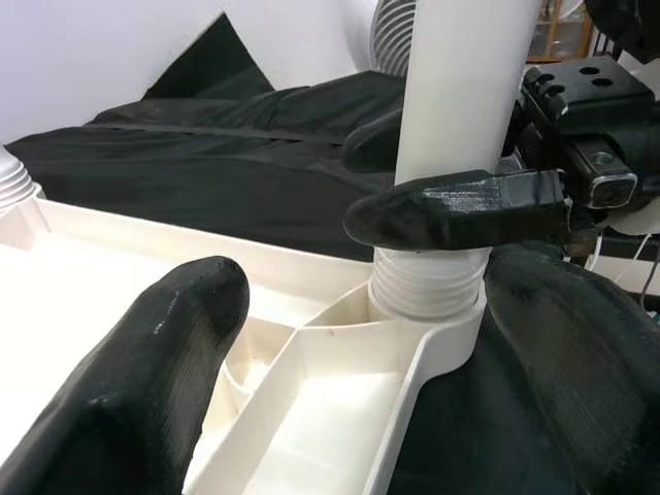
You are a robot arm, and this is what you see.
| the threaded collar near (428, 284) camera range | 17.7 cm |
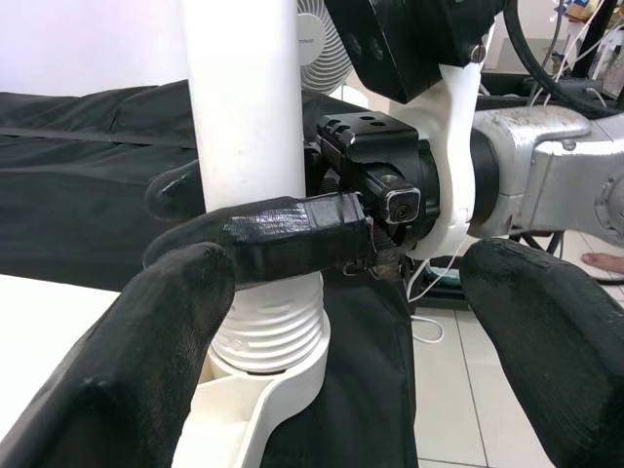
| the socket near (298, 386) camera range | 18.1 cm |
